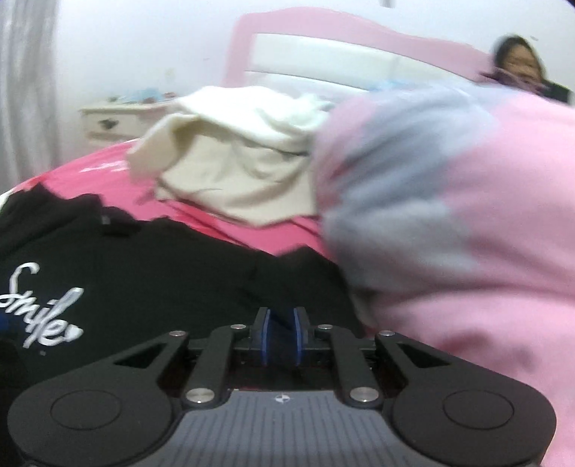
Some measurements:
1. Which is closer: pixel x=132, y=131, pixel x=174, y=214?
Pixel x=174, y=214.
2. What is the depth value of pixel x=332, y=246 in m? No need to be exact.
0.29 meters.
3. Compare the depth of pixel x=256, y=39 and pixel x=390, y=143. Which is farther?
Pixel x=256, y=39.
